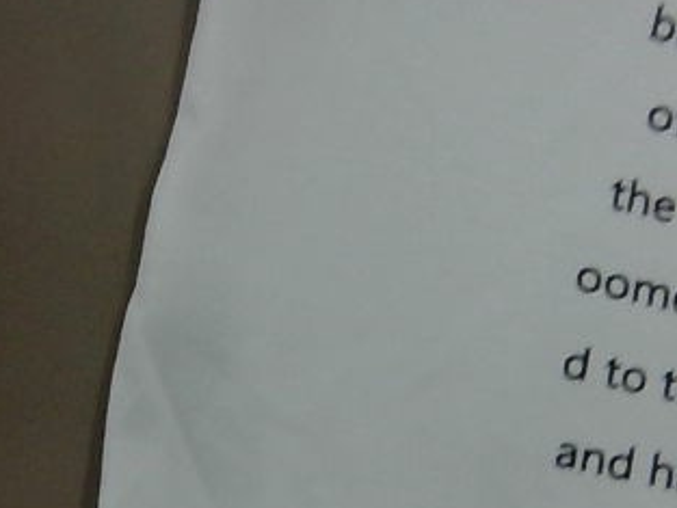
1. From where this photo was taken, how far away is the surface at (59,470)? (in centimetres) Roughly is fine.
23
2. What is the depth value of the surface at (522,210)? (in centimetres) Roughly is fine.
25
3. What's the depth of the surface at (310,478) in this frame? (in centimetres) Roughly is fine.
23
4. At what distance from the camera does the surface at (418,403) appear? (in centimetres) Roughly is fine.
24
